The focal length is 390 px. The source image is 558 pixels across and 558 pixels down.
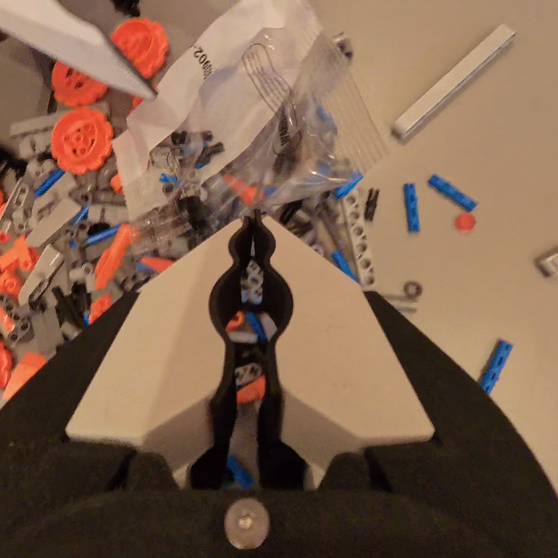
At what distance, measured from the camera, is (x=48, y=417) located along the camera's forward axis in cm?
6.4

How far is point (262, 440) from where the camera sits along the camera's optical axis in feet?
0.620

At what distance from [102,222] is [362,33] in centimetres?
17.8

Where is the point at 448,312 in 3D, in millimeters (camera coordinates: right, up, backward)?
(75, -14, -183)

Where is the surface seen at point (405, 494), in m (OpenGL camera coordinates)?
(0.018, -0.031, -0.060)

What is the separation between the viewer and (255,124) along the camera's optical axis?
16.9 centimetres

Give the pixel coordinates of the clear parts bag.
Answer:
(240, 134)

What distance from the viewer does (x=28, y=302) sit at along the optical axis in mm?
205

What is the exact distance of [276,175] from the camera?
172mm

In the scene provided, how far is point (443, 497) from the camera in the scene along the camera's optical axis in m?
0.060

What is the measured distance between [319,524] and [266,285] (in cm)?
6.2

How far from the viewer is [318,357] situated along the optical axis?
3.13 inches

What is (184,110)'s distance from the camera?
181 millimetres
